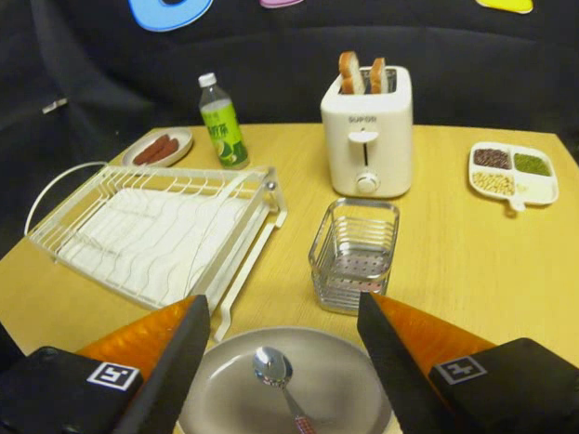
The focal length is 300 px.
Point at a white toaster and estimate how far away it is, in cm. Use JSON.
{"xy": [365, 119], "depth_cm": 36.2}
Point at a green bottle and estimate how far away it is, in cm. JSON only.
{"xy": [217, 107], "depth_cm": 51.3}
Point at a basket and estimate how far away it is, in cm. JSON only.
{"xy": [353, 244], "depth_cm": 35.5}
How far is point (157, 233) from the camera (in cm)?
45.9
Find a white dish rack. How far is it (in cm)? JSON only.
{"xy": [159, 230], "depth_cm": 46.4}
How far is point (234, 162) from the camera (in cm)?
58.1
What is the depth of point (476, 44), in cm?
52.0
